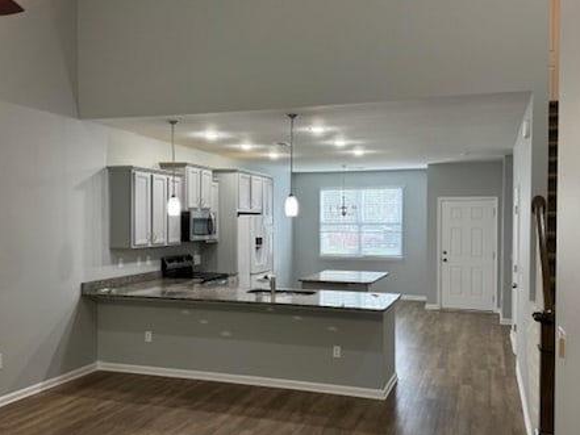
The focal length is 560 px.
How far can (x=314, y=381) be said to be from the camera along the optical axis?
5.43 metres

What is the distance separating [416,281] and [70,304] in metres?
7.40

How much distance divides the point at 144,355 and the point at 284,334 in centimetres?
166

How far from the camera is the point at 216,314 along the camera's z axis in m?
5.77

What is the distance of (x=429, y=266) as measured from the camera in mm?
10257

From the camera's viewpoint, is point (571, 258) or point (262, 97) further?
point (262, 97)

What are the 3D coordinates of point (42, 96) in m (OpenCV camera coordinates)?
(-2.40, -1.17, 5.40)

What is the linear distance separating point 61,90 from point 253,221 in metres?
4.11

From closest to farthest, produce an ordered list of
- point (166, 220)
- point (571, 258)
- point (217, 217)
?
point (571, 258) → point (166, 220) → point (217, 217)

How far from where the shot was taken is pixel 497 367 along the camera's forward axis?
6356 mm

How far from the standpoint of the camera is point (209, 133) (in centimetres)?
686

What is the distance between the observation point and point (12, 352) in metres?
5.05

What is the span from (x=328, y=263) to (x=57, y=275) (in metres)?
7.27

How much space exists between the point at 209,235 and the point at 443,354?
3.54 metres

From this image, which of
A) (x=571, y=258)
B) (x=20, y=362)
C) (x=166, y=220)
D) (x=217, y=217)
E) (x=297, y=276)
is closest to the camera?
(x=571, y=258)

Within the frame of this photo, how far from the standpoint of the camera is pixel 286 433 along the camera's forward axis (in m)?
4.37

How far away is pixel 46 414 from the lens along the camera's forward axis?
4.73 meters

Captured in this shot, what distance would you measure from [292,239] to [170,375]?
6.62 metres

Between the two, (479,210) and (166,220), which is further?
(479,210)

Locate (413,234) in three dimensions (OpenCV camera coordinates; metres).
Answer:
(2.50, 0.35, 11.46)

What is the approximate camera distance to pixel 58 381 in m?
5.60

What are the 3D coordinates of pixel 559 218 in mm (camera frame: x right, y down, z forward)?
(1034, 6, 2195)

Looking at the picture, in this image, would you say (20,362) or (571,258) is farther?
(20,362)
